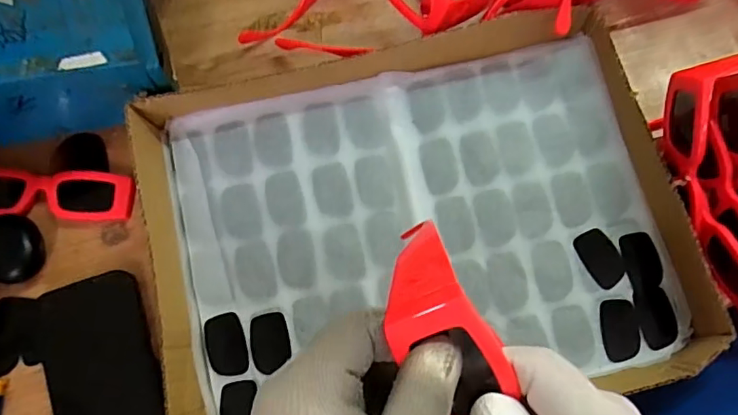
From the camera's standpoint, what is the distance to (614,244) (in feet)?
1.412

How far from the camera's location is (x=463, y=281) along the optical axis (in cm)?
43.0

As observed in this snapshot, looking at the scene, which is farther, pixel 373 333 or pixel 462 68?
pixel 462 68

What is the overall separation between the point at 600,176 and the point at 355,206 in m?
0.217

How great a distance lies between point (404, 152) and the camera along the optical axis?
1.511 feet

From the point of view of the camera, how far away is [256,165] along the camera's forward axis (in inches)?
18.56

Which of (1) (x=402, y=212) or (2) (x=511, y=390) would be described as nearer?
(2) (x=511, y=390)

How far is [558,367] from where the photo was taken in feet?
0.707

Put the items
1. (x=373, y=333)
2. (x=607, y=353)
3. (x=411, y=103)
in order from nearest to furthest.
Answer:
(x=373, y=333)
(x=607, y=353)
(x=411, y=103)

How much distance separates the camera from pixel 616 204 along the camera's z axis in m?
0.442

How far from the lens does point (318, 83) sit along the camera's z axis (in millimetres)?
457

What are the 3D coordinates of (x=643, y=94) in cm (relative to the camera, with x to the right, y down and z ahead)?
(26.6, -10.8, 49.2)

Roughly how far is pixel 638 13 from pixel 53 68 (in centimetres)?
51.6

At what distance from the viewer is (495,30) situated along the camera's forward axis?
45.3 centimetres

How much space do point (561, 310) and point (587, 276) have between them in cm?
3.7

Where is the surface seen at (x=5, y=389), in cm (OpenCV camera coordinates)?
(-29.1, 14.8, 44.1)

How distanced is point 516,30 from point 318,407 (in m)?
0.379

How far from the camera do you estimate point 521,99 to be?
0.471 metres

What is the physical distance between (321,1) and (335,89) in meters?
0.106

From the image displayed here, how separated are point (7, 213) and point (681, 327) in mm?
573

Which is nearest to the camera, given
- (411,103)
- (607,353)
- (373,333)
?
(373,333)

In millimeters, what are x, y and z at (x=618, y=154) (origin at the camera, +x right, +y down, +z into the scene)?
(222, -47, 451)

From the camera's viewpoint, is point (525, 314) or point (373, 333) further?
point (525, 314)
